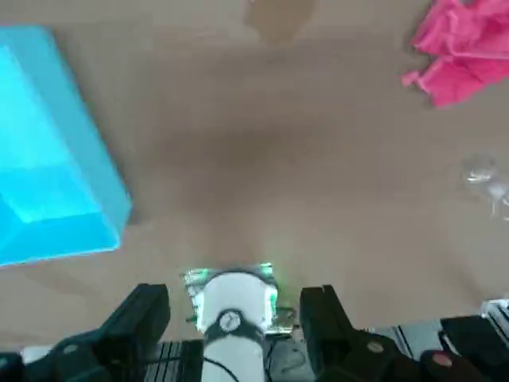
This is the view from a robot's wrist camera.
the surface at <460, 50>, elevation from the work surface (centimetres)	2.5
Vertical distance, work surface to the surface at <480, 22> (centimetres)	1.7
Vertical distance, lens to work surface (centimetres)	46.3
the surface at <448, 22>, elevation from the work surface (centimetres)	1.8
